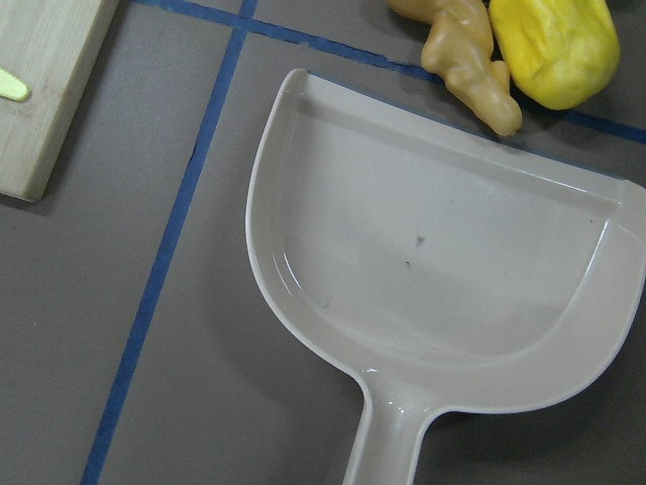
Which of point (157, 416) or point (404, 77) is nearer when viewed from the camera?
point (157, 416)

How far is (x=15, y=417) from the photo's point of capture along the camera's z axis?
279 millimetres

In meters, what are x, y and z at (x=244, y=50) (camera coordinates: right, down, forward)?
(-0.053, -0.130, 0.314)

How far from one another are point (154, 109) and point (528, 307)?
0.887 ft

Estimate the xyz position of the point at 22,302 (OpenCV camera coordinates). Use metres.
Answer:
(-0.185, 0.035, 0.289)

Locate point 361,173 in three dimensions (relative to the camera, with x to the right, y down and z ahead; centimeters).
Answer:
(2.5, -4.6, 30.2)

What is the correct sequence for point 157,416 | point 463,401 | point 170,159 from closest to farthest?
point 463,401
point 157,416
point 170,159

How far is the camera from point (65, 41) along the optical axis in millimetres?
296

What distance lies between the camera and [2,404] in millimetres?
280

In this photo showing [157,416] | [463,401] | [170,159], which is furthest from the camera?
[170,159]

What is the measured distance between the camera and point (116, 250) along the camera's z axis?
294 mm

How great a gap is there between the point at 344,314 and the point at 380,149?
10.9cm

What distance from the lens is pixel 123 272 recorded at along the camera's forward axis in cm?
29.2

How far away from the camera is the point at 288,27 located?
0.317m

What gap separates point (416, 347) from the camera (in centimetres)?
28.7

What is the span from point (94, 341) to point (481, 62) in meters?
0.294

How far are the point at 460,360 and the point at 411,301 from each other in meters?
0.046

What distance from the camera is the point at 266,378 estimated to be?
285mm

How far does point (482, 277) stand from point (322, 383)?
119 mm

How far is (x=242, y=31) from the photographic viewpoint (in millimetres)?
316

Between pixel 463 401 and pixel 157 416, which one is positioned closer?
pixel 463 401

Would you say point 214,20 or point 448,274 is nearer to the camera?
point 448,274

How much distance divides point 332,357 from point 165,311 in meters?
0.118
